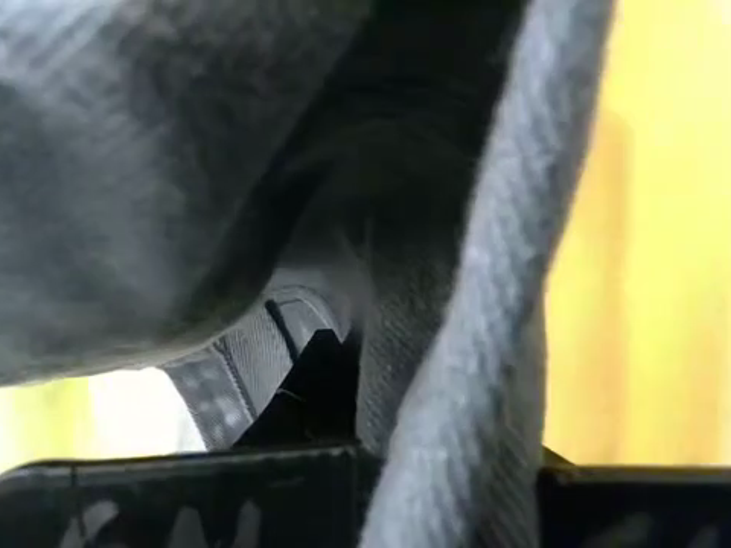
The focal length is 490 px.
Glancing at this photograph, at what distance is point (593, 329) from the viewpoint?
0.156 m

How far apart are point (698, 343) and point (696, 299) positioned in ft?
0.043

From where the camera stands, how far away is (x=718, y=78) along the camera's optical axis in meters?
0.134

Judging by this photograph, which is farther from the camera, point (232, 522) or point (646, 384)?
point (646, 384)

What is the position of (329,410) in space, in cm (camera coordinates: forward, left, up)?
(7.1, 0.5, -2.0)

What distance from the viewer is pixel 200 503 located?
0.112 ft

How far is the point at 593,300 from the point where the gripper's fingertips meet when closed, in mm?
80

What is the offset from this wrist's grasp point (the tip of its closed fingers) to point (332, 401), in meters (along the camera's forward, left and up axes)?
(-0.036, 0.008, 0.001)

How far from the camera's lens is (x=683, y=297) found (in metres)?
0.147

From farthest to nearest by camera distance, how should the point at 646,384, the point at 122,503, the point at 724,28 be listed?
the point at 646,384 > the point at 724,28 > the point at 122,503

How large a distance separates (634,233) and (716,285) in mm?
26

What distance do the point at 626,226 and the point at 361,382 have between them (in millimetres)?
106

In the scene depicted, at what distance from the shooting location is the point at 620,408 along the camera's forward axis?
0.158 metres

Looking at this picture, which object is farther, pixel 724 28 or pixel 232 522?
pixel 724 28

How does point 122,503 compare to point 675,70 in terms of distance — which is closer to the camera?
point 122,503

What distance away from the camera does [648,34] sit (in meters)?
0.137

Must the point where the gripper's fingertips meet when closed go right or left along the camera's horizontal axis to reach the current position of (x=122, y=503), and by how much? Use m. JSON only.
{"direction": "left", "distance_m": 0.021}

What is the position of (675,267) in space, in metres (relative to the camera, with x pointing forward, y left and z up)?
(0.146, -0.088, 0.002)

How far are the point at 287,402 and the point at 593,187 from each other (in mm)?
116

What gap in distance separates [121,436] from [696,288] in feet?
0.792

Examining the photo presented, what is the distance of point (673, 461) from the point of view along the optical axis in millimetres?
156

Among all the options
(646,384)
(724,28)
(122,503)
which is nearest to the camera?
(122,503)

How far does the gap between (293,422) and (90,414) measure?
219 millimetres

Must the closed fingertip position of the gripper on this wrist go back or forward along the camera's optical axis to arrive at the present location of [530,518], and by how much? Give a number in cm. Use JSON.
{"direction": "back", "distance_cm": 6.8}

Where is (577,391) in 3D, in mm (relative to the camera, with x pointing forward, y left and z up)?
(161, -68, -38)

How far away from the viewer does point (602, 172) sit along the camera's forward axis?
0.146 metres

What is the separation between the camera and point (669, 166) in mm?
141
